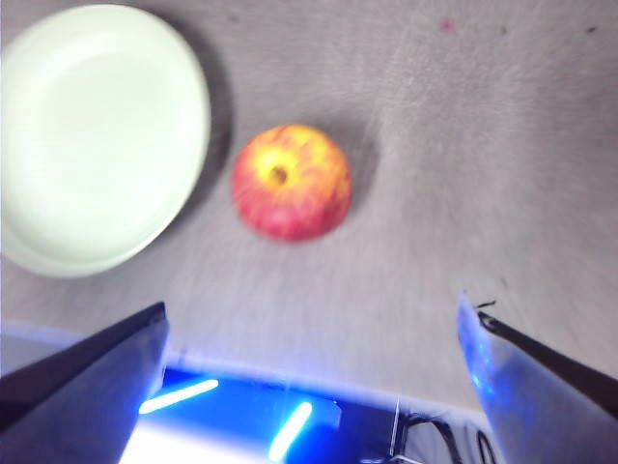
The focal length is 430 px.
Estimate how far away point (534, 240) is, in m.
0.278
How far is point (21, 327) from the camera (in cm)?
35.0
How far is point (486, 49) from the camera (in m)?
0.296
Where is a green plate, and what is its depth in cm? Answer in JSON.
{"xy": [93, 135], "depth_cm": 35.2}
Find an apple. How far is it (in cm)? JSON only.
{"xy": [292, 181], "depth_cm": 25.1}
